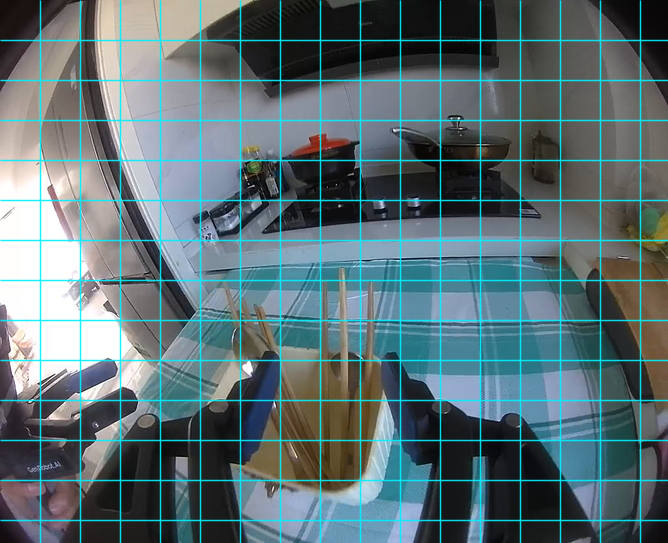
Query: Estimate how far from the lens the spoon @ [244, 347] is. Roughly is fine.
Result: 245 mm, roughly.
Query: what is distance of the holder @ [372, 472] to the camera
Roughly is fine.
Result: Close to 147 mm.
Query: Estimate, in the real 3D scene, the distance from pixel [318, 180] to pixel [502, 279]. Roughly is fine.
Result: Just about 578 mm.
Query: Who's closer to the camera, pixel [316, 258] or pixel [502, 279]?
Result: Looks like pixel [502, 279].
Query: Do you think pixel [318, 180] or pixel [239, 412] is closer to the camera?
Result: Going with pixel [239, 412].
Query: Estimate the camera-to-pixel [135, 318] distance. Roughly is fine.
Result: It's 1091 mm away.
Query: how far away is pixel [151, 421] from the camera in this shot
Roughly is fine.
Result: 64 mm from the camera.
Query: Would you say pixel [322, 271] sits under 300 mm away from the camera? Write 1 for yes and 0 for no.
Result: 0
